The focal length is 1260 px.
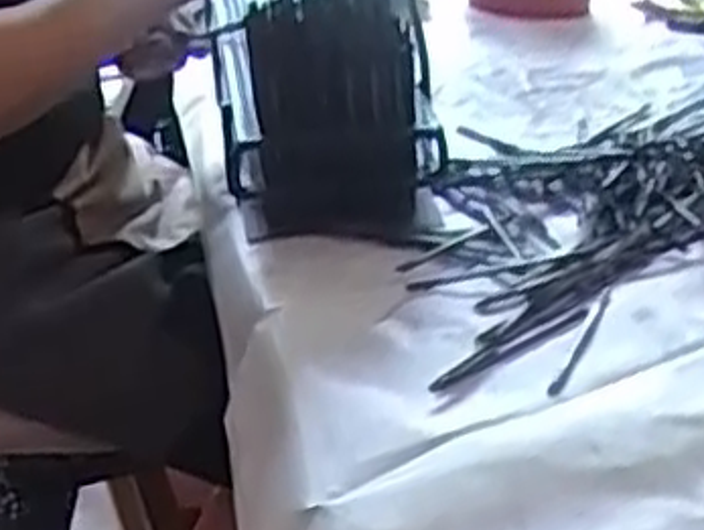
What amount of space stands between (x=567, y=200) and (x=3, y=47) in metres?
0.412

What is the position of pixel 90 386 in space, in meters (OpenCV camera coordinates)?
(-0.196, 0.091, 0.935)

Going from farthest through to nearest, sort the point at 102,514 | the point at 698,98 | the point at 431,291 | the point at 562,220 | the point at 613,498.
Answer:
the point at 102,514
the point at 698,98
the point at 562,220
the point at 431,291
the point at 613,498

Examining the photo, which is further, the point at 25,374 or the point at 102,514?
the point at 102,514

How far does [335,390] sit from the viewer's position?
2.257 ft

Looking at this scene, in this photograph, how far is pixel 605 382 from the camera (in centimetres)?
70.2

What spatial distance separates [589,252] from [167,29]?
1.301 feet

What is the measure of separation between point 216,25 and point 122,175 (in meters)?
0.145

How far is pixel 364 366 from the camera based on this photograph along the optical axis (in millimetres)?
719

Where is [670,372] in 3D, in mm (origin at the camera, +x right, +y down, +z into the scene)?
(178, 60, 708)

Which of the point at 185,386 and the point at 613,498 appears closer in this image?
the point at 613,498

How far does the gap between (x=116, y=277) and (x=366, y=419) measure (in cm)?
33.9

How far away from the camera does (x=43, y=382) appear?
91.9 cm

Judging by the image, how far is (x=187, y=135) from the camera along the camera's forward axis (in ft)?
4.134

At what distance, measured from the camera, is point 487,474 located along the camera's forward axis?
2.008 feet

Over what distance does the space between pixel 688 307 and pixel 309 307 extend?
0.236 metres

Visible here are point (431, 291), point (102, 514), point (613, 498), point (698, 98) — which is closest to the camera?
point (613, 498)

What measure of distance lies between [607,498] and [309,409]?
166 mm

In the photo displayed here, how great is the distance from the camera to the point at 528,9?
54.77 inches

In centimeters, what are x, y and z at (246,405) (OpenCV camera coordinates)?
(-6.5, 8.6, 76.9)

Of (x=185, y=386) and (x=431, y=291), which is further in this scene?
(x=185, y=386)

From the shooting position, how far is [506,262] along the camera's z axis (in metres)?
0.824

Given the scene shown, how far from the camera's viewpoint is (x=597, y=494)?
601 mm
